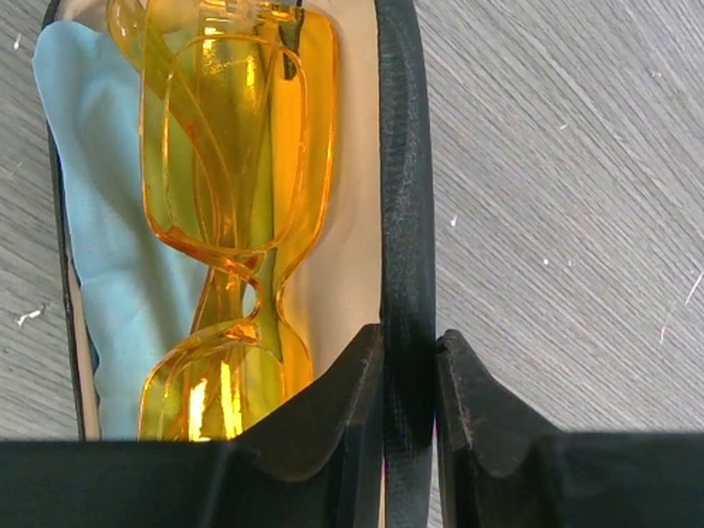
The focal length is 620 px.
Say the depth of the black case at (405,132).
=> 11.7 cm.
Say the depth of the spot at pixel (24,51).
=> 16.5 cm.
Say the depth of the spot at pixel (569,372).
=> 24.8 cm.
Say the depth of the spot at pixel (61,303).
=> 18.1 cm.
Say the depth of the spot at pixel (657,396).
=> 26.9 cm.
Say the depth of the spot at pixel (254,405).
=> 15.9 cm.
